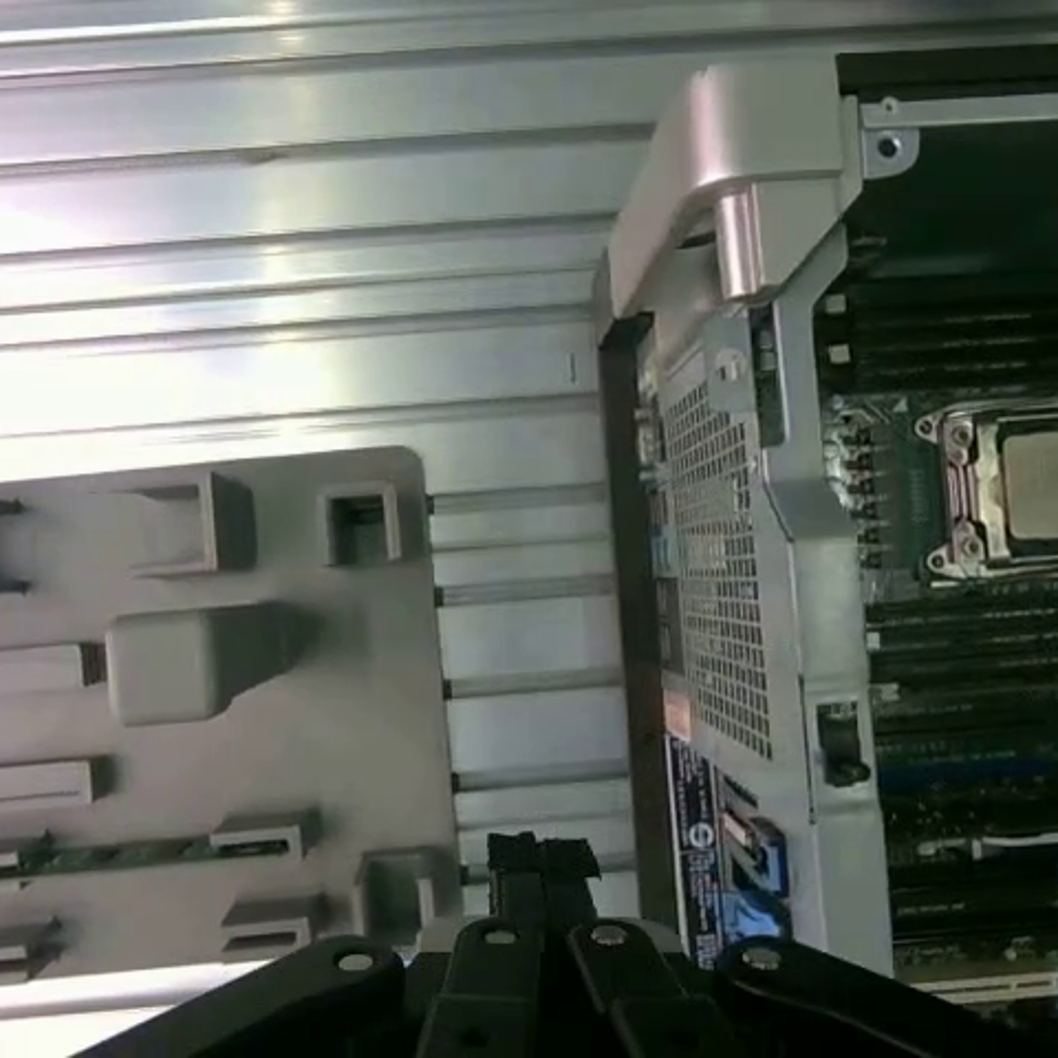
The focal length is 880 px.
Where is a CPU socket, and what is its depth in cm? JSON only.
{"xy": [1048, 501], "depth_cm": 35.5}
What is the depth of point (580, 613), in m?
0.376
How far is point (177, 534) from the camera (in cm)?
36.5
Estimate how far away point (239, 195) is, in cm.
38.0
